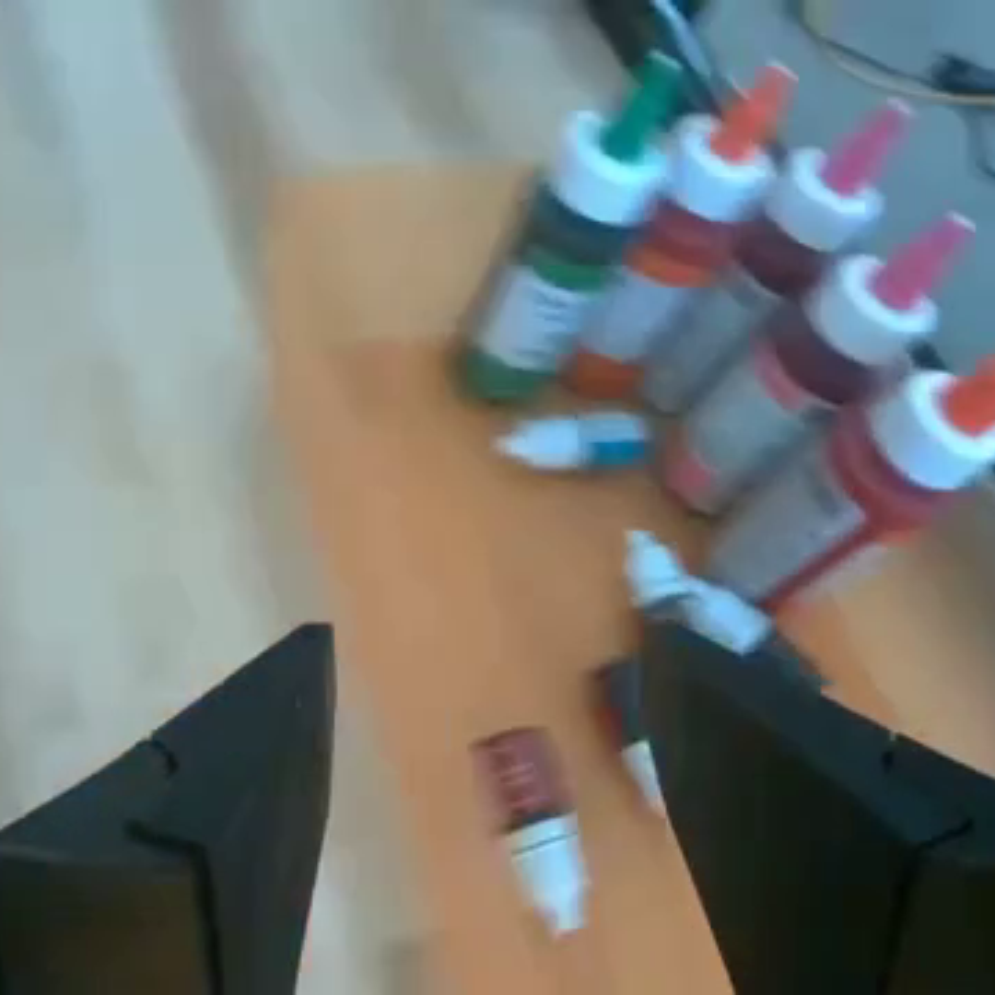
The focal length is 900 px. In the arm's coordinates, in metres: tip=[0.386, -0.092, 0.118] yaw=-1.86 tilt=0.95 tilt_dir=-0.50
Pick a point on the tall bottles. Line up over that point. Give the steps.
Tall bottles: pixel (731, 305)
Spot straight below the gripper: (294, 860)
Error right in the image ≈ 0.116 m
Error up in the image ≈ 0.160 m
Image right, in the arm's axes = (cos(yaw), sin(yaw)) = (cos(-1.86), sin(-1.86)) = (-0.285, -0.958)
Image up, in the arm's axes = (-sin(yaw), cos(yaw)) = (0.958, -0.285)
Move = error right * image right + error up * image up = 0.116 * (-0.285, -0.958) + 0.160 * (0.958, -0.285) = (0.120, -0.157) m
New position = tip + move = (0.386, -0.092) + (0.120, -0.157) = (0.506, -0.249) m
Distance to move = sqrt(0.120^2 + (-0.157)^2) = 0.198 m
Lined up before the move (within 0.02 m)? 0.198 >= 0.02, so no
